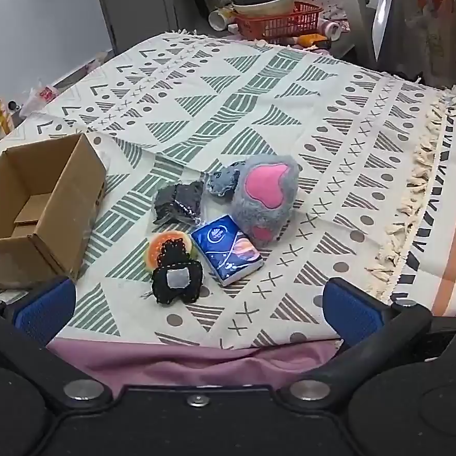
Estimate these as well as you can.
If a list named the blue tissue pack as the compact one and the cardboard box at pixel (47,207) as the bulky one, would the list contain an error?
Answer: no
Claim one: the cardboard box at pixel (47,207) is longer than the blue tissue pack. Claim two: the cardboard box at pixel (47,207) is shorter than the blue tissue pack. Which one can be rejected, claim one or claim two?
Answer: claim two
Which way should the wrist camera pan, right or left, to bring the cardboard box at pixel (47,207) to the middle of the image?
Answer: left
